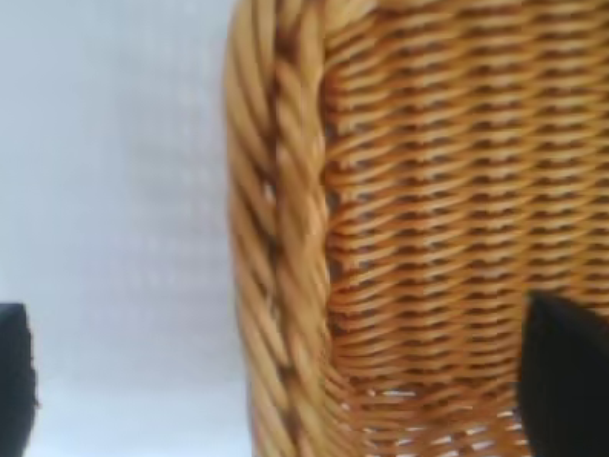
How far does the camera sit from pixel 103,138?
21.9 centimeters
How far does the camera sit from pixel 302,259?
15.4 centimeters
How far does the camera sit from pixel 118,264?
23.4 centimeters
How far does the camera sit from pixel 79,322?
23.8 centimeters
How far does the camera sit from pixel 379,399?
25.5 centimeters
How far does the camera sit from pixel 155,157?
22.5 centimeters
